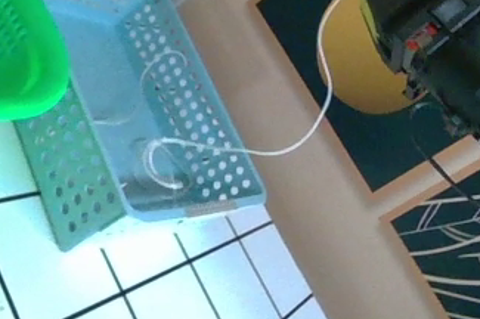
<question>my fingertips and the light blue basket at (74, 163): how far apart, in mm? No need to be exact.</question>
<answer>381 millimeters.</answer>
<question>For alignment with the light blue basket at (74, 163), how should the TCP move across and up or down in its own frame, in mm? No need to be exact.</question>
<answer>147 millimeters to the left / 179 millimeters down.</answer>
